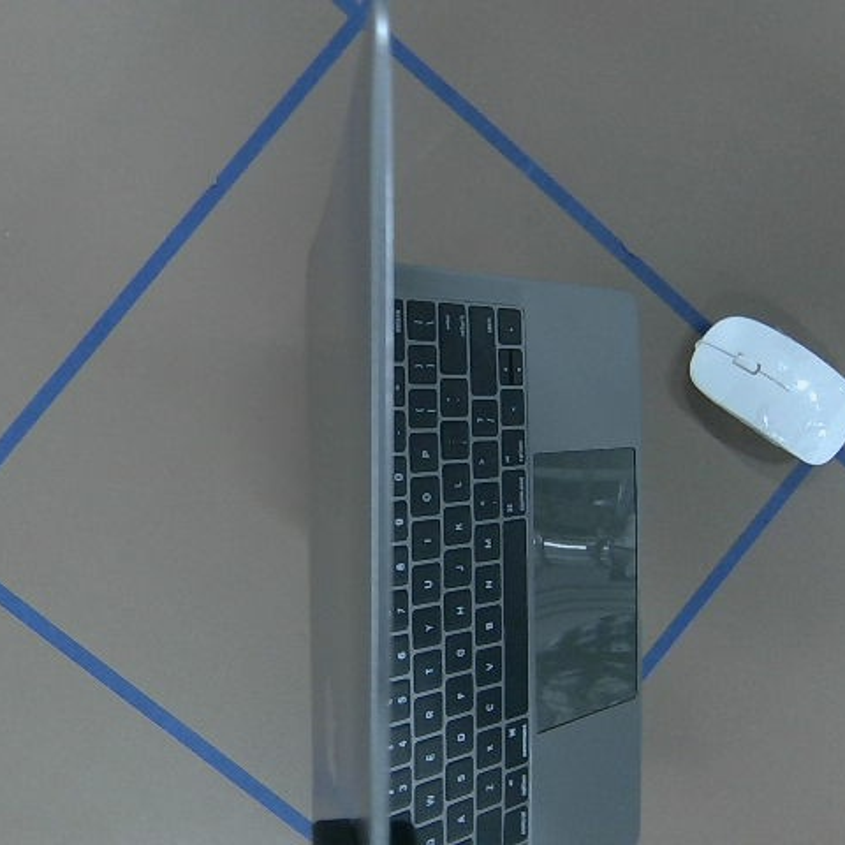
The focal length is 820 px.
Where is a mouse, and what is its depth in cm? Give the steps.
Location: (749, 368)
Endpoints: (749, 425), (802, 345)
Apparent span = √((802 − 749)² + (425 − 345)²) = 96 px
Real span ≈ 5.9 cm
Distance = focal length × real span / apparent span = 820 × 5.9 / 96 = 50.4 cm
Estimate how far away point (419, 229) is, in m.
0.500
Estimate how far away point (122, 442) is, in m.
0.489
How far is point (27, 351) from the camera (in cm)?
48.0
